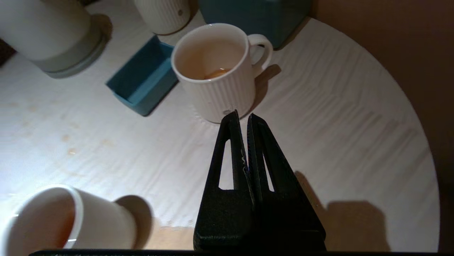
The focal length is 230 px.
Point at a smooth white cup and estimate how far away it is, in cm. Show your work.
Location: (211, 49)
Edges: (198, 112), (234, 26)
Size in the image = sqrt((234 - 198)^2 + (112 - 26)^2) = 93 px
True size ≈ 11.5 cm
Distance = focal length * true size / size in the image = 230 * 11.5 / 93 = 28.4 cm
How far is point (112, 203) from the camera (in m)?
0.259
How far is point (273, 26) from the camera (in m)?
0.330
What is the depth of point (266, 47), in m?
0.291
